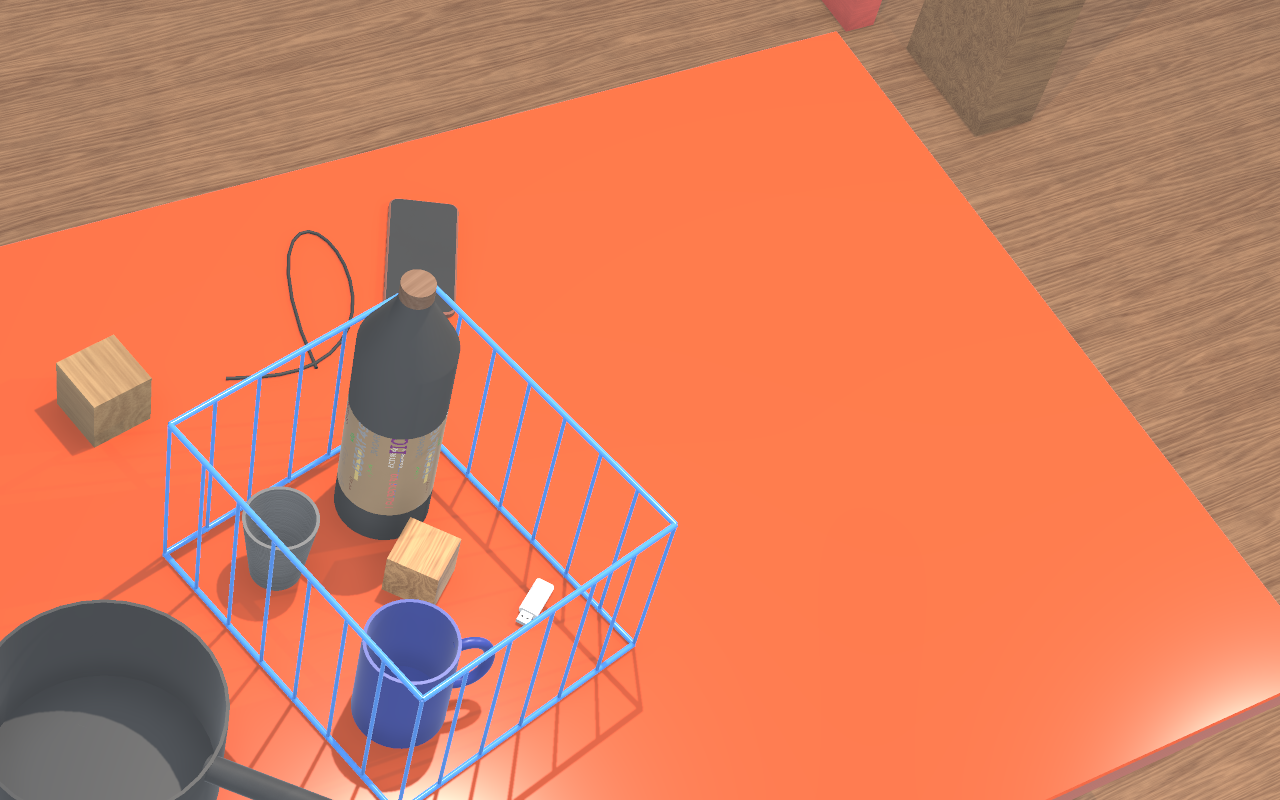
Quick check: width of the cube at (103, 390)? about 0.08 meters
What gripper opening do I need for the bottle? about 0.09 meters
What's the distance from my viewpoint to the bottle? about 1.90 meters
